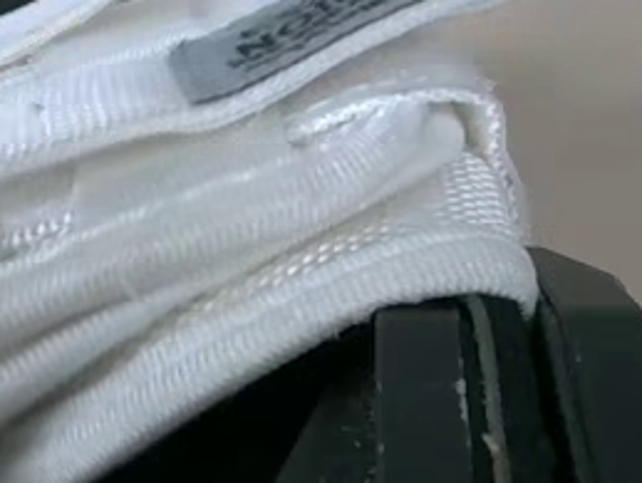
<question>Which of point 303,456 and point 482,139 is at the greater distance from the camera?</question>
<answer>point 482,139</answer>
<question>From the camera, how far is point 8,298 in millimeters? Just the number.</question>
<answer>81</answer>
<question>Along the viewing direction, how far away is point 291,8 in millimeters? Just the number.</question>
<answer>93</answer>
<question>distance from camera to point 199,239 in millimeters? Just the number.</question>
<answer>81</answer>
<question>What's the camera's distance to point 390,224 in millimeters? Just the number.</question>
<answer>81</answer>
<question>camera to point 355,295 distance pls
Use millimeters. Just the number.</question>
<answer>76</answer>
